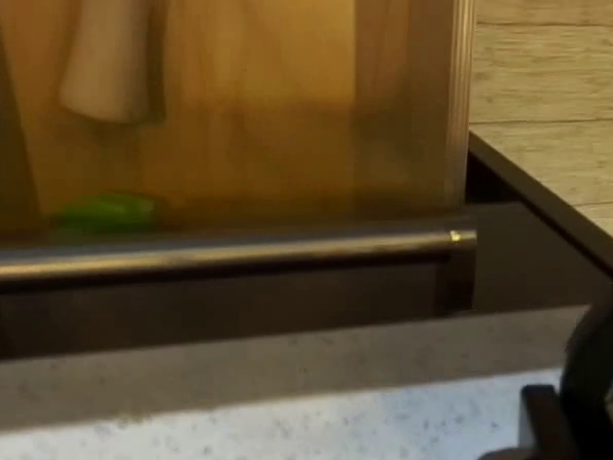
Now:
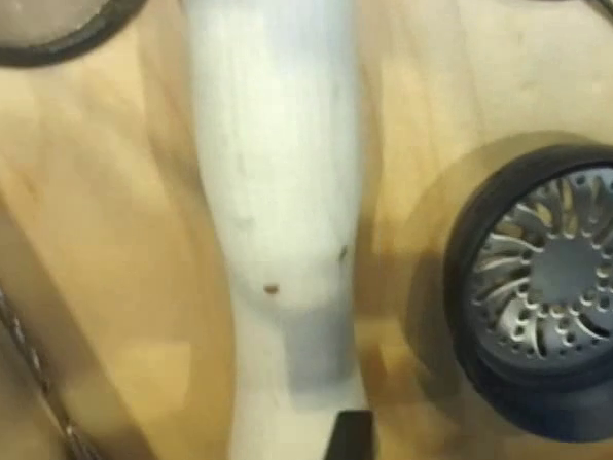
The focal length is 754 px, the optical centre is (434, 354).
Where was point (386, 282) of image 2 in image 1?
[180, 44]
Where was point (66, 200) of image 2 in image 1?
out of view
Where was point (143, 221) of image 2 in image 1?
out of view
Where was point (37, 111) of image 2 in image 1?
out of view
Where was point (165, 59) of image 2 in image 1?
out of view
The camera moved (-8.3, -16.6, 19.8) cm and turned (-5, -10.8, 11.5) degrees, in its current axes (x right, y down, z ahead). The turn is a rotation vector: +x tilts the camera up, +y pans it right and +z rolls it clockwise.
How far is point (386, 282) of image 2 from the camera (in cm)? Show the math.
Same point in image 1: (180, 44)
Lens distortion: small
Corrected for the turn = (180, 44) rotated by (5, 10.8, -11.5) degrees = (262, 26)
Disparity in y = 26 - 282 = -256 px
Pixels from centre = 26 - 354 = -328 px
Depth = (focal length · move down - pixels from centre · move ahead) / disparity = (754 · (-16.6) - (-328) · 19.8) / (-256) = (-12516.4 - (-6494.4)) / (-256) = -6022 / (-256) = 23.5 cm
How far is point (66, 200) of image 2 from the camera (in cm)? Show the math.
Same point in image 1: out of view, so can't triangulate
Depth by eye ≈ 19.8 cm
